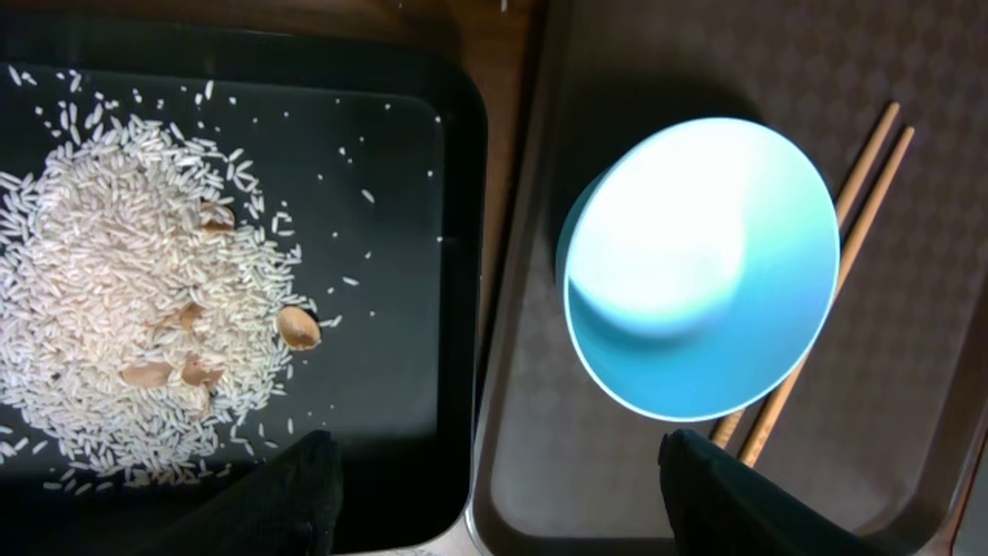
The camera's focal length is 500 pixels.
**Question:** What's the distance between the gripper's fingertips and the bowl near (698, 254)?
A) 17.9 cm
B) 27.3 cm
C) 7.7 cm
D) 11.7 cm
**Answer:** A) 17.9 cm

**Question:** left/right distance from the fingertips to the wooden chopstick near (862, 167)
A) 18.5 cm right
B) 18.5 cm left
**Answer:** A) 18.5 cm right

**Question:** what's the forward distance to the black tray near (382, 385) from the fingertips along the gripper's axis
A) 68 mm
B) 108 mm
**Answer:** B) 108 mm

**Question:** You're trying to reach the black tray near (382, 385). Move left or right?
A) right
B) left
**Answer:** B) left

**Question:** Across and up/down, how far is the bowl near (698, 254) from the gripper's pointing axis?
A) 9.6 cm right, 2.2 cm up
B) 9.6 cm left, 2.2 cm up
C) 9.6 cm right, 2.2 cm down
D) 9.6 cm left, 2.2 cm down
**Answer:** C) 9.6 cm right, 2.2 cm down

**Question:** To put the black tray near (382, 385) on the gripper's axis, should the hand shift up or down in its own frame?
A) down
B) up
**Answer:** A) down

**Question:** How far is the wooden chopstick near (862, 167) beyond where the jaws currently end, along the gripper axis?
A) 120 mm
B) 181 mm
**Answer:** B) 181 mm

